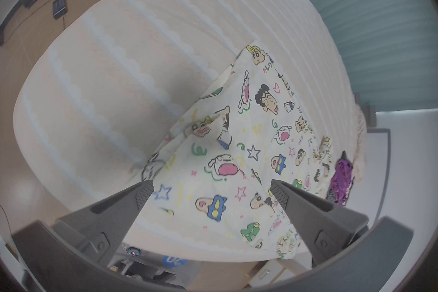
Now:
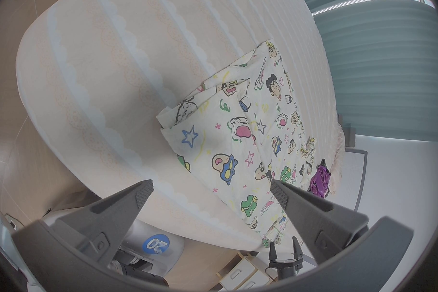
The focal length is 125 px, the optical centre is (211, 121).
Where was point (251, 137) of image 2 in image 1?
[238, 172]
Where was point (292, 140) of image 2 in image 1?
[301, 150]
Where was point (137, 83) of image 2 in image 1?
[106, 149]
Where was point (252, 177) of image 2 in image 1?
[247, 208]
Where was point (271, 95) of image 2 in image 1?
[264, 110]
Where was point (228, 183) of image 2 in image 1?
[218, 220]
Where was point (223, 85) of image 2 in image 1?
[193, 126]
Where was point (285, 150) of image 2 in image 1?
[292, 164]
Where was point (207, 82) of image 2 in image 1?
[173, 129]
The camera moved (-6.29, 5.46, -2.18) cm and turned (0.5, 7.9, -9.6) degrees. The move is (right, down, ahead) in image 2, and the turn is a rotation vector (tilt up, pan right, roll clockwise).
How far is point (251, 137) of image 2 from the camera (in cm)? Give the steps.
Match in image 1: (238, 172)
Lens distortion: small
Corrected for the turn = (238, 172) rotated by (-0.5, -7.9, 9.6) degrees = (212, 175)
Disparity in x = 212 - 251 = -39 px
Pixels from centre = 212 - 211 = 1 px
Depth = (focal length * move right - pixels from centre * move ahead) / disparity = (125 * (-6.29) - 1 * (-2.18)) / (-39) = (-786.25 - (-2.18)) / (-39) = -784.07 / (-39) = 20.1 cm
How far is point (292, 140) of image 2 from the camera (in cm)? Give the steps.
Match in image 1: (301, 150)
Lens distortion: too large to triangulate
Depth by eye ~ 32.7 cm
